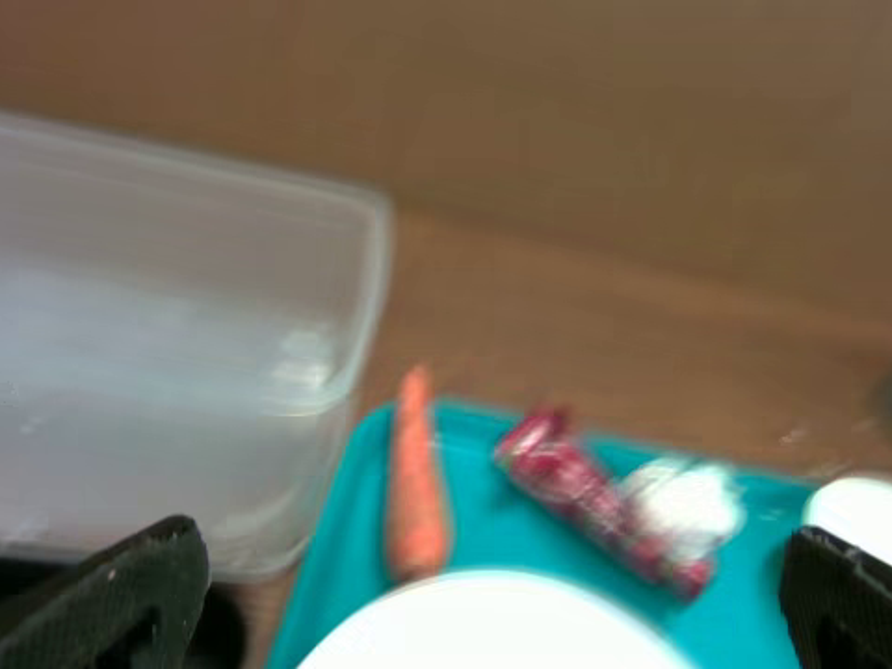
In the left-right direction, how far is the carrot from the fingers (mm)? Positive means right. -35
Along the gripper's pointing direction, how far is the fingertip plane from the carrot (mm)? 135
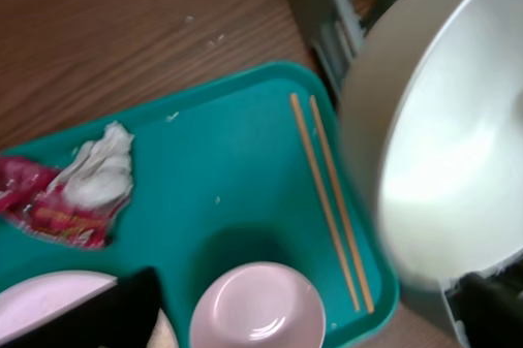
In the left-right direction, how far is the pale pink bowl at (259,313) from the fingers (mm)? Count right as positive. -53
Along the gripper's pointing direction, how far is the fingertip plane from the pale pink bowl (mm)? 171
